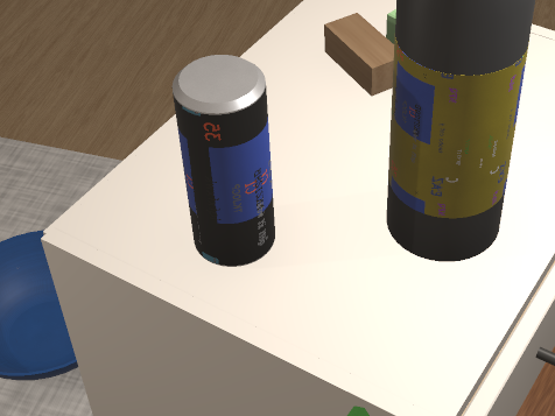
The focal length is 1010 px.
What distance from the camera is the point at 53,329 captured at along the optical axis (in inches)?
40.71

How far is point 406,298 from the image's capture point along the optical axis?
62.7 cm

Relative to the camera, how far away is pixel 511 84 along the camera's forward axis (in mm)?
558

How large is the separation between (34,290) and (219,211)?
0.508m

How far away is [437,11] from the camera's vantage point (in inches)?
20.51

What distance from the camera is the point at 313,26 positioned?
841 millimetres

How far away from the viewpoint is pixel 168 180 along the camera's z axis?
0.714m

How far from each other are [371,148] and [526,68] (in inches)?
6.22

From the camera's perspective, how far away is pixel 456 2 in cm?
51.5

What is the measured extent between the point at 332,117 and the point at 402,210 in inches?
5.64

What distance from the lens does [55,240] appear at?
2.217 ft

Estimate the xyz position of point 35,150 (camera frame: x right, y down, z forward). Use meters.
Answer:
(-0.290, -0.069, 1.237)

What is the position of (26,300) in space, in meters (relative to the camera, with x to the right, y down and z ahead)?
(-0.258, 0.095, 1.061)
